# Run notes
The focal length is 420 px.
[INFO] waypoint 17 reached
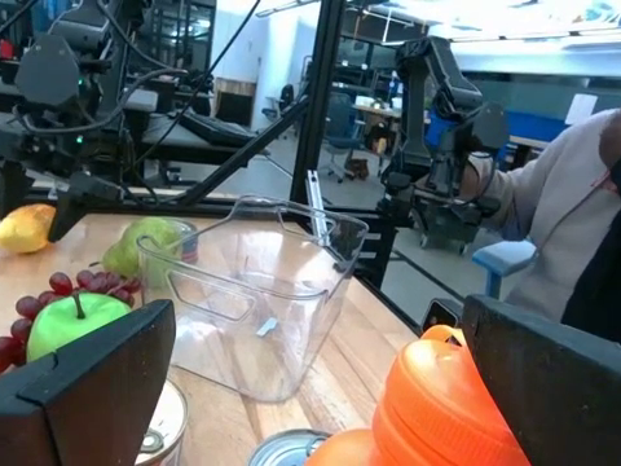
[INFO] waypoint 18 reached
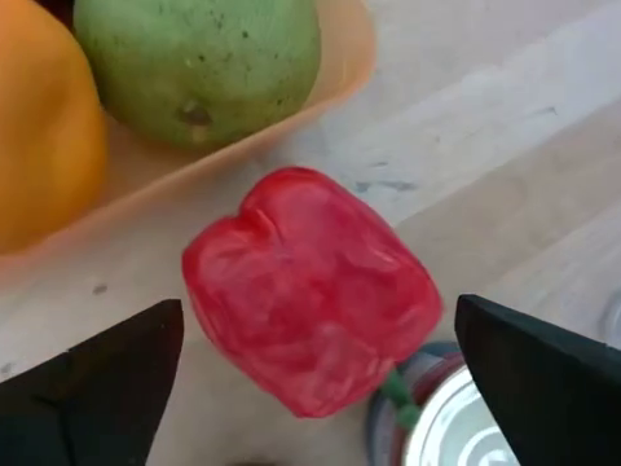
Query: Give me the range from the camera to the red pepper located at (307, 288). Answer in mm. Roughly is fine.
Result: I'd estimate 118 mm.
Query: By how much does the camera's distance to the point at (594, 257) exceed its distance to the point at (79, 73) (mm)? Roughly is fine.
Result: 122 mm behind.
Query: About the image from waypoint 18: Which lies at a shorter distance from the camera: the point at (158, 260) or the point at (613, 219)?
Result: It's the point at (158, 260).
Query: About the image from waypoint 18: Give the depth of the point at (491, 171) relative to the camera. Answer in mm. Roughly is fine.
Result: Around 211 mm.
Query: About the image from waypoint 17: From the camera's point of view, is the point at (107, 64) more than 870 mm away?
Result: No.
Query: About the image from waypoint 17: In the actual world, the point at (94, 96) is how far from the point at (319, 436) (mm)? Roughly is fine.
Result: Around 458 mm.
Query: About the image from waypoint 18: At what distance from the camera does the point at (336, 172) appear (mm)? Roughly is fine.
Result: Roughly 190 mm.
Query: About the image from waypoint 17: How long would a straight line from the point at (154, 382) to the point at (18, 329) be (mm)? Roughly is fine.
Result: They're about 295 mm apart.
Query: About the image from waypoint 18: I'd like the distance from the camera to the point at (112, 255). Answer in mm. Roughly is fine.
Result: That's 163 mm.
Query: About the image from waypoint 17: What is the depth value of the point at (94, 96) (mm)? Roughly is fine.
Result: Close to 490 mm.
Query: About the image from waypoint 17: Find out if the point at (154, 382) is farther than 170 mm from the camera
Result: No.
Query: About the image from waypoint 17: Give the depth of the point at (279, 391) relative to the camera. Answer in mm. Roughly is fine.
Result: About 339 mm from the camera.
